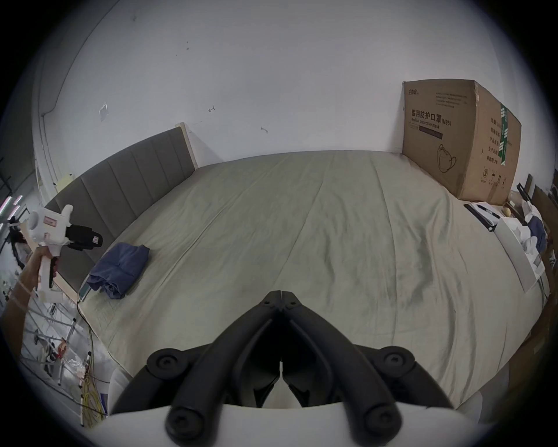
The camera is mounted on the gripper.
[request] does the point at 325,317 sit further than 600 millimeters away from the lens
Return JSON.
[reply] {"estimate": false}
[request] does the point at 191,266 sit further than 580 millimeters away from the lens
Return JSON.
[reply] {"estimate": false}
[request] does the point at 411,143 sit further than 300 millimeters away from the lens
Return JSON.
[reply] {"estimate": true}
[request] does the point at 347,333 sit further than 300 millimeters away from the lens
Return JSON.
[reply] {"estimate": false}
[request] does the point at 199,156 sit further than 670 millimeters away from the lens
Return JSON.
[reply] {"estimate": true}
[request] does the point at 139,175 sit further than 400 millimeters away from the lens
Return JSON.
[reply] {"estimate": true}
